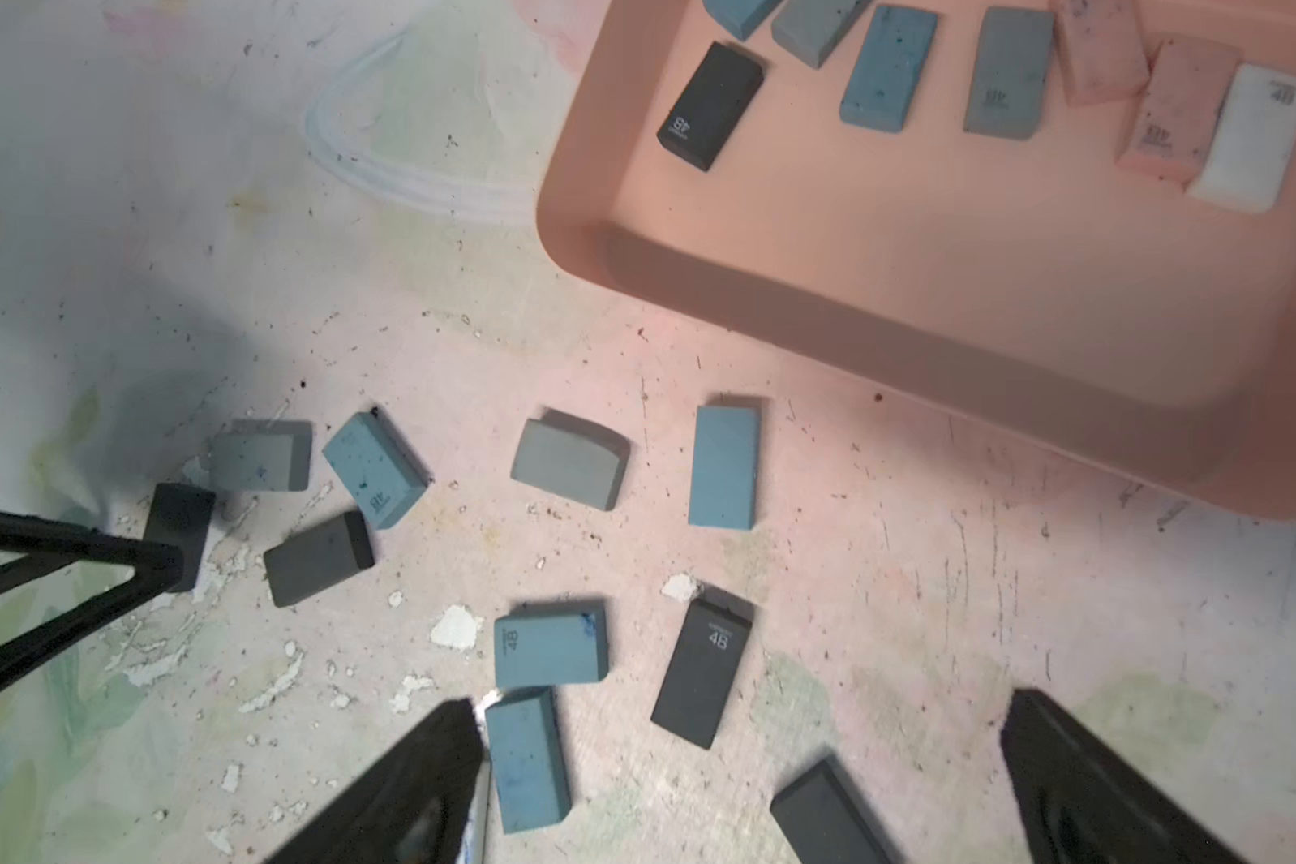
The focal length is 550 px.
the black eraser located at [723, 86] measured length: 5.0 centimetres
required jaw opening for the black eraser located at [723, 86]: 2.6 centimetres
